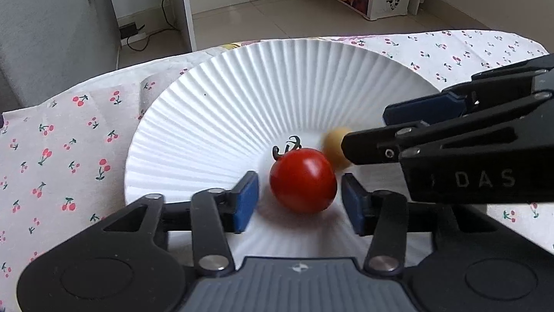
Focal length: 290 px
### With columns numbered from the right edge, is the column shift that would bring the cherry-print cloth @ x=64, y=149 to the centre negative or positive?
negative

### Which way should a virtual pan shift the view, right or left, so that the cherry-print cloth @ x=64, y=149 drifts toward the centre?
left

